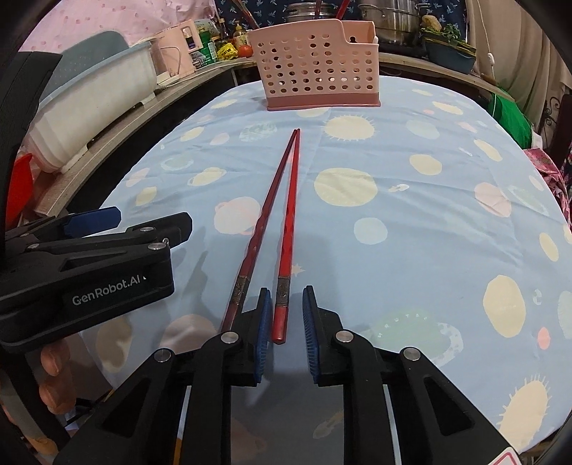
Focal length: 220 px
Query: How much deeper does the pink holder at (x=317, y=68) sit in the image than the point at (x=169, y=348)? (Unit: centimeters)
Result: Around 12.4 cm
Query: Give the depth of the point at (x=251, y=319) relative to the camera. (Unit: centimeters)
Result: Around 9.0 cm
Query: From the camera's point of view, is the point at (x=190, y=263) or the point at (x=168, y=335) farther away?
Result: The point at (x=190, y=263)
